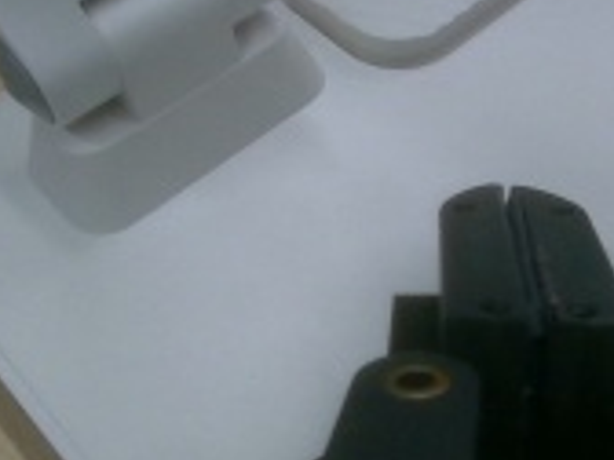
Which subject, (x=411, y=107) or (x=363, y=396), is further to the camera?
(x=411, y=107)

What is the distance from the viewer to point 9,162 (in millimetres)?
134

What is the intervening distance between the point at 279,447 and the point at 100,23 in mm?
60

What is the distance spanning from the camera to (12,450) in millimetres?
125

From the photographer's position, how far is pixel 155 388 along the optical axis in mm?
112

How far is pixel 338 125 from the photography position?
0.13 meters

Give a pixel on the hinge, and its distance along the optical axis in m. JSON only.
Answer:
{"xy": [118, 41], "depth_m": 0.111}

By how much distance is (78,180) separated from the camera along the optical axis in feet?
0.40

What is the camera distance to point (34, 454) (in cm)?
12.4

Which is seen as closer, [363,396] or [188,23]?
[363,396]

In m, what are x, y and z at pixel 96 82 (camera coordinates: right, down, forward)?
(-0.027, -0.020, 0.111)

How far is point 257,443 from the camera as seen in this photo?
0.11 m

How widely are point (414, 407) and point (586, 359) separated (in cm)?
1.9

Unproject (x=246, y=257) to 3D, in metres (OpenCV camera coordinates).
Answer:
(-0.008, 0.004, 0.122)

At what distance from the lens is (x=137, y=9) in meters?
0.11

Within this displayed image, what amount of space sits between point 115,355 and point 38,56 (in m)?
0.04
